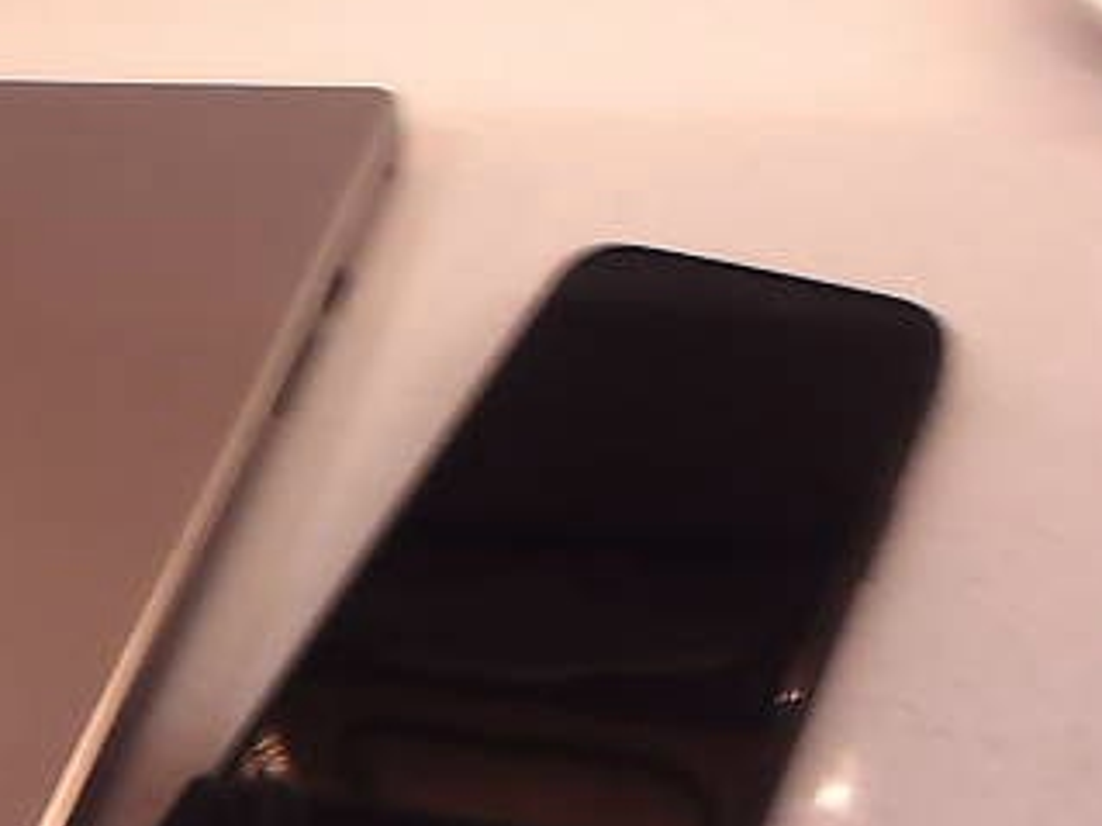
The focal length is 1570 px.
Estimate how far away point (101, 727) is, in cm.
24.4
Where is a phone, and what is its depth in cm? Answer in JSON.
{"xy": [530, 730], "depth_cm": 24.5}
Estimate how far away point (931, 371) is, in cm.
29.3
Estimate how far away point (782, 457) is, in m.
0.28
